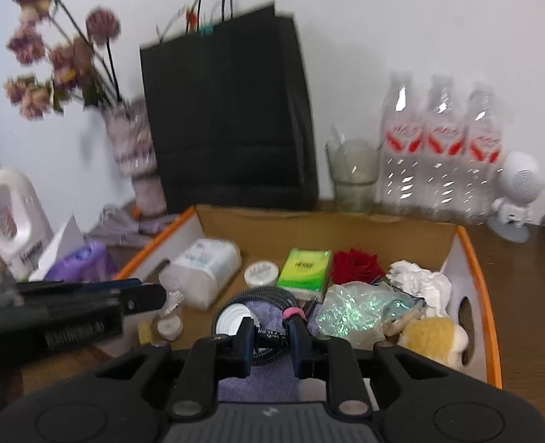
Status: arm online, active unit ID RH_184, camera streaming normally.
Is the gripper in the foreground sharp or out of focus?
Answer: Out of focus
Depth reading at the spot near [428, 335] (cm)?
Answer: around 17.2 cm
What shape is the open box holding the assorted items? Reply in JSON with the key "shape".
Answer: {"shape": "rectangular"}
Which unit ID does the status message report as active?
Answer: The active unit ID is RH_184.
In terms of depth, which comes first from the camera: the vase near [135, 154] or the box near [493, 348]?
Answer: the box
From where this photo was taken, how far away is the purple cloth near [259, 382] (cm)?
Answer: around 20.3 cm
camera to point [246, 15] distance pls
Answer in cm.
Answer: around 30.5 cm
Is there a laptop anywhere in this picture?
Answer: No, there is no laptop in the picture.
